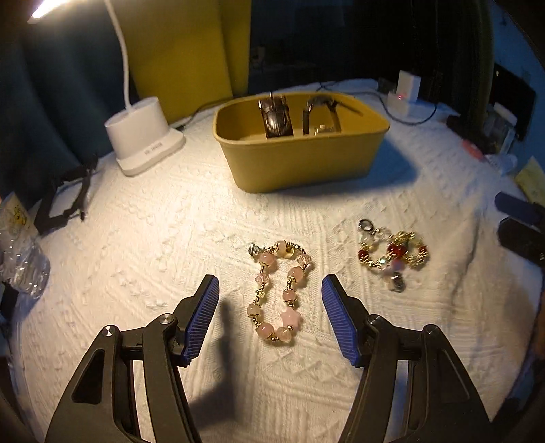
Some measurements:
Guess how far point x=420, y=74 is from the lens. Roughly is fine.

~25 centimetres

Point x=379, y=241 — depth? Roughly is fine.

~15 centimetres

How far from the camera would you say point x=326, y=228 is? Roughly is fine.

~16 centimetres

